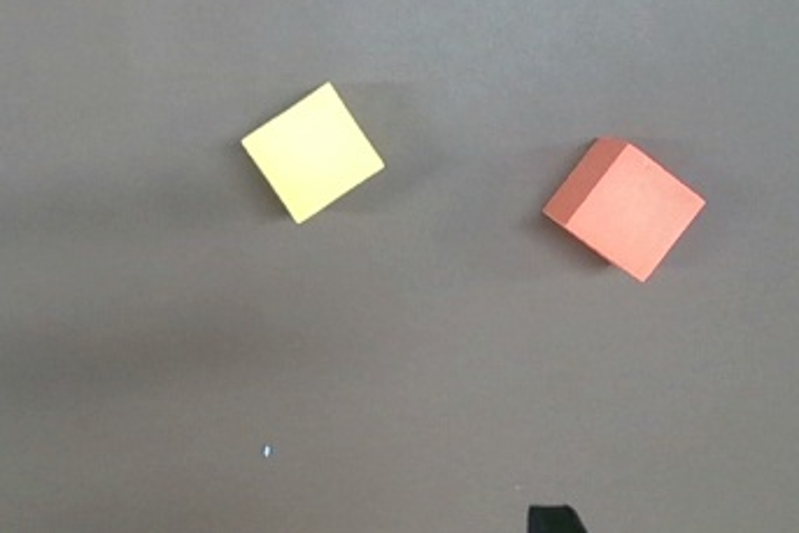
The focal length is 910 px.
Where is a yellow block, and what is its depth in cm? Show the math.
Pixel: (313, 152)
Edge pixels: (270, 182), (357, 123)
Size in the image = √((357 - 270)² + (182 - 123)²) = 105 px
Real size ≈ 6.1 cm
Depth = focal length × real size / size in the image = 910 × 6.1 / 105 = 52.9 cm
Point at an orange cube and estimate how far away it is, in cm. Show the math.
Pixel: (620, 203)
Edge pixels: (576, 169), (672, 243)
Size in the image = √((672 - 576)² + (243 - 169)²) = 121 px
Real size ≈ 7.2 cm
Depth = focal length × real size / size in the image = 910 × 7.2 / 121 = 54.1 cm
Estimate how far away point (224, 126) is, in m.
0.58
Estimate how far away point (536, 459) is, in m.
0.61
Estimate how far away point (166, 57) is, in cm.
58.0
